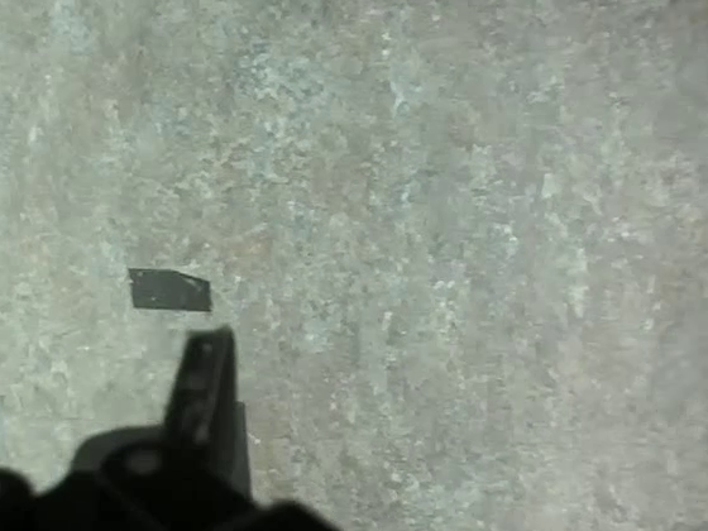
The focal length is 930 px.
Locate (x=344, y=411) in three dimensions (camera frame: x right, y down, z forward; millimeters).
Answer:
(-12, 168, 1068)

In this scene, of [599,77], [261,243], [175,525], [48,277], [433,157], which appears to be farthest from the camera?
[48,277]

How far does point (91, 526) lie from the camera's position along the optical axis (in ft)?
0.36

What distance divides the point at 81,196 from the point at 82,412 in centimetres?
29.2

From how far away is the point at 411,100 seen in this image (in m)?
0.93

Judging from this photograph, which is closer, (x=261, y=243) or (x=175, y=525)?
(x=175, y=525)

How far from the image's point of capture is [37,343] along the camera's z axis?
3.783 feet

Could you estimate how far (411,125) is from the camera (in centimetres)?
93.5

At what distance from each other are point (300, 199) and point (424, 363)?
225mm

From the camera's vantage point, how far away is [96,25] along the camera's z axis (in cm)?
98.5

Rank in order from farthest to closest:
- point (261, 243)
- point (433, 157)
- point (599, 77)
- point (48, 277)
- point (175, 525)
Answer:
1. point (48, 277)
2. point (261, 243)
3. point (433, 157)
4. point (599, 77)
5. point (175, 525)

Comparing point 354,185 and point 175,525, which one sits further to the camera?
point 354,185

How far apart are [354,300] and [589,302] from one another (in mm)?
246

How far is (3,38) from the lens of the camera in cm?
102.0

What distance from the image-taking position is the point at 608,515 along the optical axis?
3.348 feet

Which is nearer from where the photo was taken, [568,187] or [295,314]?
[568,187]

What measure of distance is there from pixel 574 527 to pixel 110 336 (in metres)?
0.58

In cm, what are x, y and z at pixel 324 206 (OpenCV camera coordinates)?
(-3.3, -6.3, 99.0)

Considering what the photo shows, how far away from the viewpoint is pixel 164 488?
11.0cm

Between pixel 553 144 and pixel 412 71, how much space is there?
0.15 meters

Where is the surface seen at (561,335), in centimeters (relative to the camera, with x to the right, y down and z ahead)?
(21.2, 7.2, 96.6)

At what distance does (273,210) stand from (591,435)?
412 mm

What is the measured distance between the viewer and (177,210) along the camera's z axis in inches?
40.85
